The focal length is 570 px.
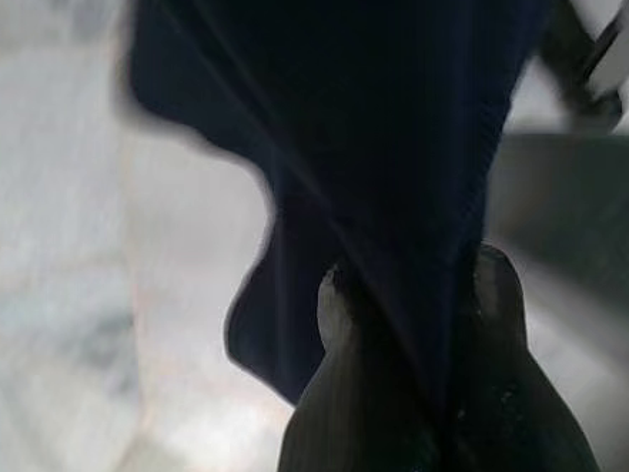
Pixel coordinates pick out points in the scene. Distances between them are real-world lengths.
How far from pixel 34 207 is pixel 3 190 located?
0.036 m

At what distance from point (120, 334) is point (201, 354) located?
0.311 ft

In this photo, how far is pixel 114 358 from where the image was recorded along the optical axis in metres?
0.682

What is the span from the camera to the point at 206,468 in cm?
70.6

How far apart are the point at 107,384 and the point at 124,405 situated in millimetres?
33

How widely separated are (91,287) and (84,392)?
128mm

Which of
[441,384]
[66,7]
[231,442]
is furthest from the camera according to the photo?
[231,442]

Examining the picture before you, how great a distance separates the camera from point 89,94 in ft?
2.103

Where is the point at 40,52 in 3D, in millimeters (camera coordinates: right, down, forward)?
(-285, -192, 633)

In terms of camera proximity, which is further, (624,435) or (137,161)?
(624,435)

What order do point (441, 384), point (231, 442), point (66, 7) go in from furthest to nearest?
point (231, 442), point (66, 7), point (441, 384)

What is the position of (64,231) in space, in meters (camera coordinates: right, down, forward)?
(-0.275, -0.004, 0.659)

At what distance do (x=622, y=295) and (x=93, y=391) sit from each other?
0.649m

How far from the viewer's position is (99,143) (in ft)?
2.126

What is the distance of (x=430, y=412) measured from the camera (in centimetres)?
5.9

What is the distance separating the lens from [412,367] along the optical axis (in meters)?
0.063

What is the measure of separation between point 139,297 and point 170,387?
0.115 m

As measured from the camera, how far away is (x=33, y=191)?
2.140ft

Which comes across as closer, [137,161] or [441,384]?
[441,384]

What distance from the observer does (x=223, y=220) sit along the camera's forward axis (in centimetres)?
66.3

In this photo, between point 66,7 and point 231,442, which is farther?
point 231,442

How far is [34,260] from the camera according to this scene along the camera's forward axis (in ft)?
2.174

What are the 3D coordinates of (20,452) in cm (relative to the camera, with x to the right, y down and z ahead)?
(-34.6, 25.7, 69.3)
